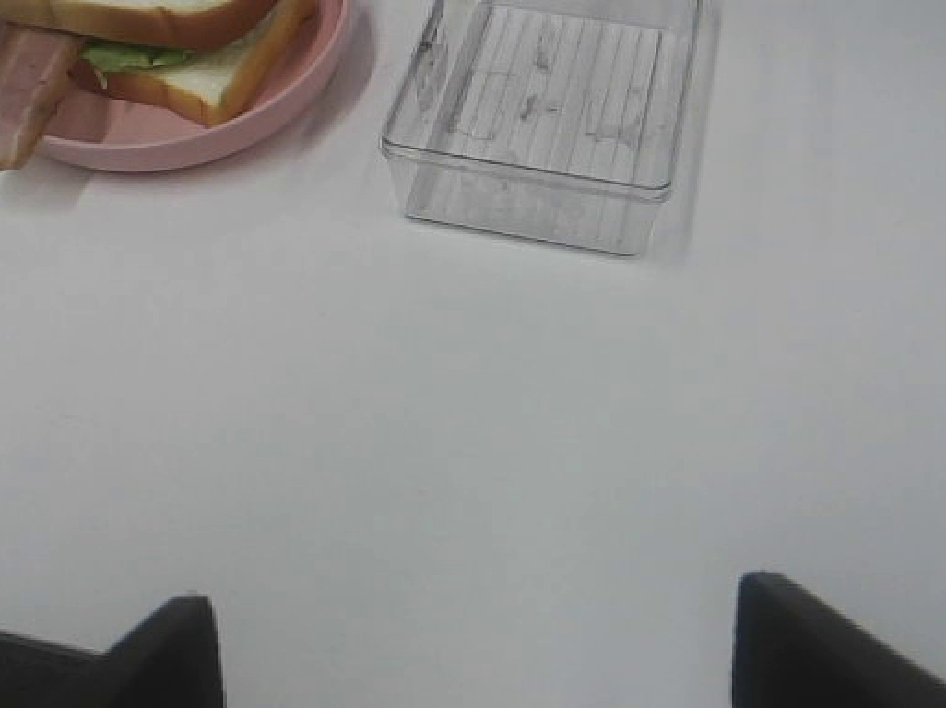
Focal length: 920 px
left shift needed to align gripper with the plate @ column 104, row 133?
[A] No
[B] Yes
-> B
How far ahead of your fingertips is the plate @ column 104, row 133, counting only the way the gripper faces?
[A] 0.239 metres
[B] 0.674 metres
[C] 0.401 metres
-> C
